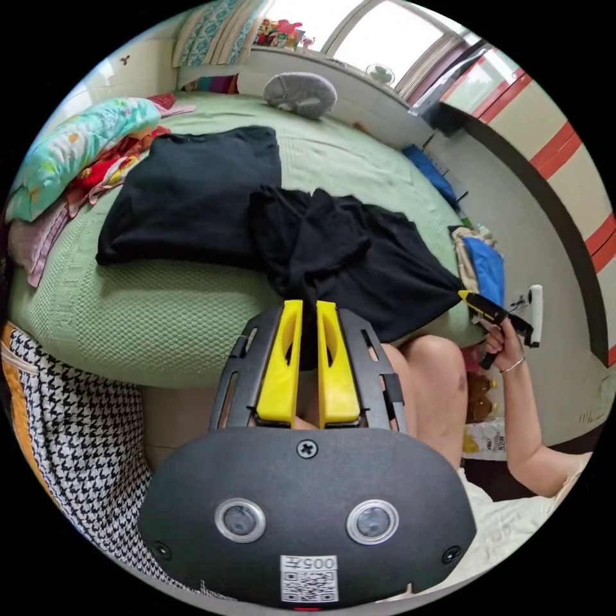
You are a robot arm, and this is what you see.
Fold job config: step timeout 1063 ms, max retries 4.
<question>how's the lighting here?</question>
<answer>daylight from the window, which looks very bright</answer>
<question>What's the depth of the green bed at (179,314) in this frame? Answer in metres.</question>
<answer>Somewhere near 0.208m.</answer>
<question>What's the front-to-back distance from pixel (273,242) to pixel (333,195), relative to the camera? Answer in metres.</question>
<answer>0.154m more distance.</answer>
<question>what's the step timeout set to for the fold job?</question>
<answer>The step timeout is 1063 ms.</answer>
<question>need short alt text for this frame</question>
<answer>Fisheye view of grippers handling dark clothing in a bedroom</answer>
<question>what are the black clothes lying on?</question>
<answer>the green bed cover</answer>
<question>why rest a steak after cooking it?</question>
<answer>so it keeps more of its juices when cut</answer>
